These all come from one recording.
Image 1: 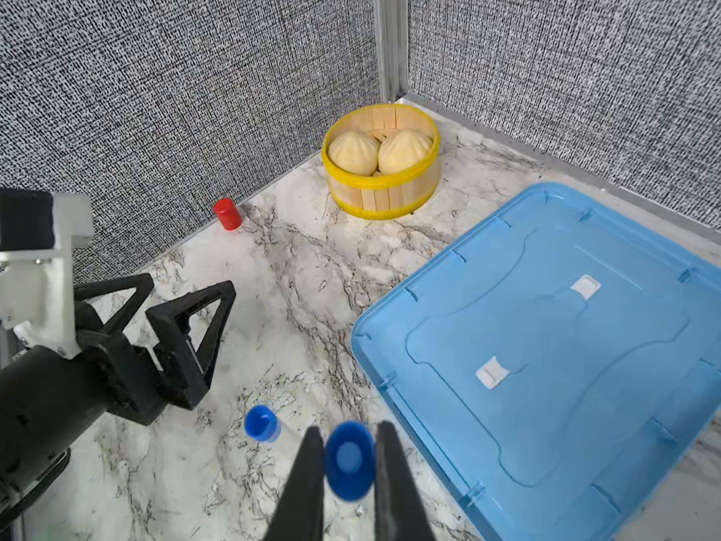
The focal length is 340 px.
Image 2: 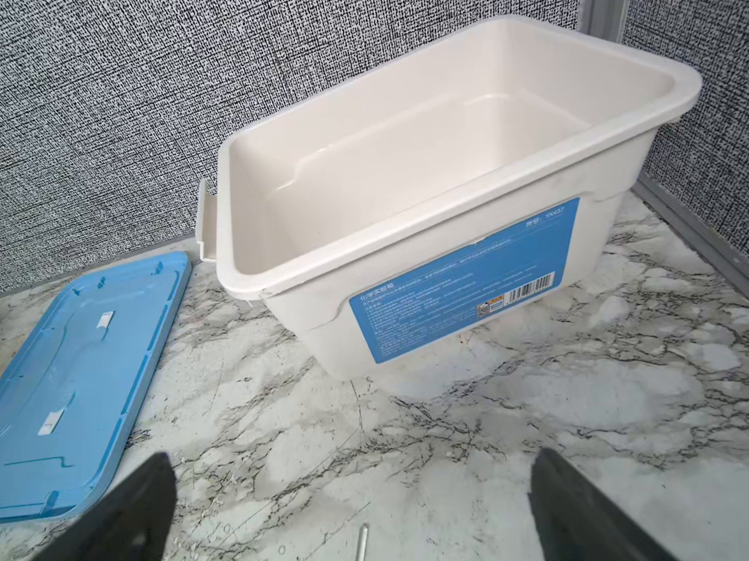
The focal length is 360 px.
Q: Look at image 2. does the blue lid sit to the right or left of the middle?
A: left
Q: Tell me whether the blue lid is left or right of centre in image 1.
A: right
